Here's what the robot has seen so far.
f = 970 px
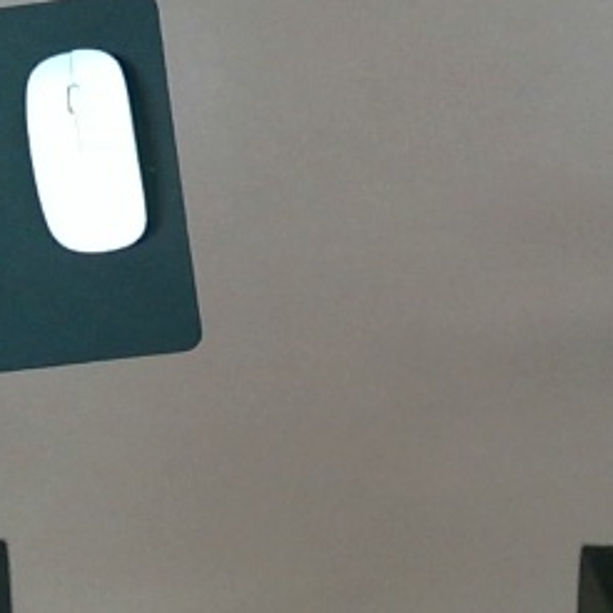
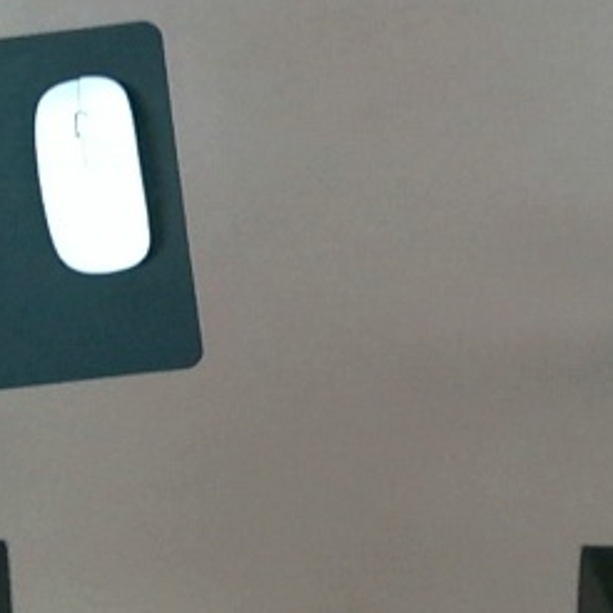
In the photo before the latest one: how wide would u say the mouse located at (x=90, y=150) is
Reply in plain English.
Somewhere near 6.1 centimetres.
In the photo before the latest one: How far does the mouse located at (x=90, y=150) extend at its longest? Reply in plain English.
Around 11.3 centimetres long.
